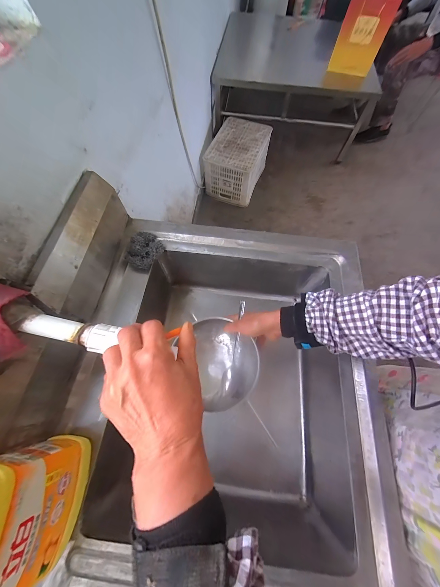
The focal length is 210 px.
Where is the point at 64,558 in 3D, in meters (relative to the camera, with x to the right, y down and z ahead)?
(-0.218, 0.371, 0.318)

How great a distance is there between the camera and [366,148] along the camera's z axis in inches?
70.33

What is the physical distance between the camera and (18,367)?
0.304 meters

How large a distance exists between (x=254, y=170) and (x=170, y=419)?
4.748 ft

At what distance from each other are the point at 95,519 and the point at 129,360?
0.342m

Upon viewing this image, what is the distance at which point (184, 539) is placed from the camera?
0.475ft

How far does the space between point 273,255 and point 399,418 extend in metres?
0.389

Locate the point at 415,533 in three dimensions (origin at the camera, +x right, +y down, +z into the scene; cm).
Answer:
(28.5, 34.6, 31.3)

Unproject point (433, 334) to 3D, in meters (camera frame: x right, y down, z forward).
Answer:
(0.264, 0.049, 0.257)

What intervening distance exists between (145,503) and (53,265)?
13.65 inches

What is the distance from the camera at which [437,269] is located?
4.031ft

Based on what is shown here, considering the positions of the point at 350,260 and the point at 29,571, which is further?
the point at 350,260

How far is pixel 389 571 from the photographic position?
30.0 centimetres

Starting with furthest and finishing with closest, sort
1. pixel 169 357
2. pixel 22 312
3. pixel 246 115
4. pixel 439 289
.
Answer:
pixel 246 115, pixel 22 312, pixel 439 289, pixel 169 357

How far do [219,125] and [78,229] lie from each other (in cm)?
179.9

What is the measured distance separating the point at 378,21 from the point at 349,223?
114.2 centimetres

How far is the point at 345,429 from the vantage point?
0.377 meters

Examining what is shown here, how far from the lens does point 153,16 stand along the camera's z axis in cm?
56.5

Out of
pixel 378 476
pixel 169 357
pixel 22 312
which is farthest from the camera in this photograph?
pixel 378 476

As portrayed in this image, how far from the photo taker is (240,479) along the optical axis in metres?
0.497

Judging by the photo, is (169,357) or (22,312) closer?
(169,357)

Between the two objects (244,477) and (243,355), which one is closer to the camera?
(243,355)

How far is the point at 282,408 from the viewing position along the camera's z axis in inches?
22.12
